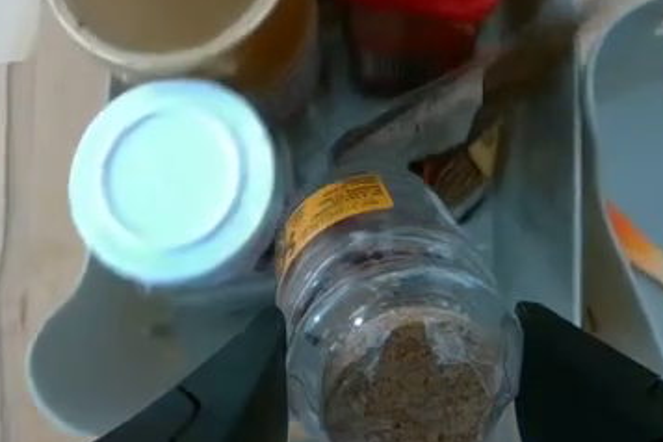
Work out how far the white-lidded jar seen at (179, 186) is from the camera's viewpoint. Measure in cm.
~13.4 cm
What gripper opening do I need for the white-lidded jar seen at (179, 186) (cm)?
~4.9 cm
